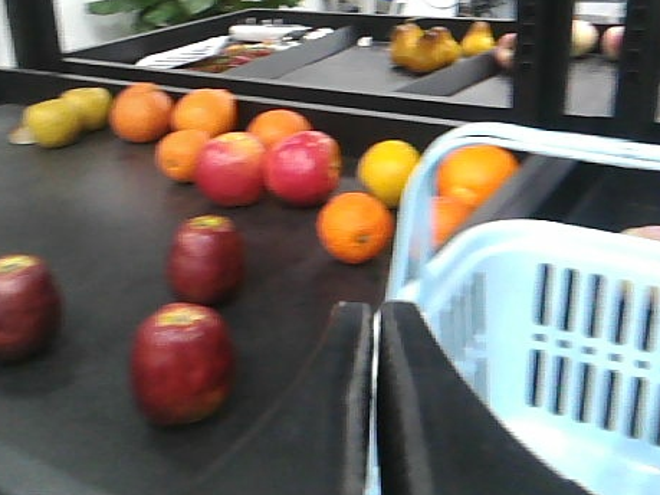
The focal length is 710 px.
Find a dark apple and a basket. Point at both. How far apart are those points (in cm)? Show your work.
Dark apple: pixel (183, 361), depth ≈ 48.6 cm
Basket: pixel (653, 366), depth ≈ 44.5 cm
Offset across the image ≈ 30.3 cm
Depth offset = 48.6 - 44.5 = 4.1 cm
Total distance = √(offset across the image² + depth offset²) = √(30.3² + 4.1²) = 30.6 cm
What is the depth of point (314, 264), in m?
0.745
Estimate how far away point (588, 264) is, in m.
0.448
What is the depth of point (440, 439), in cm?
7.7
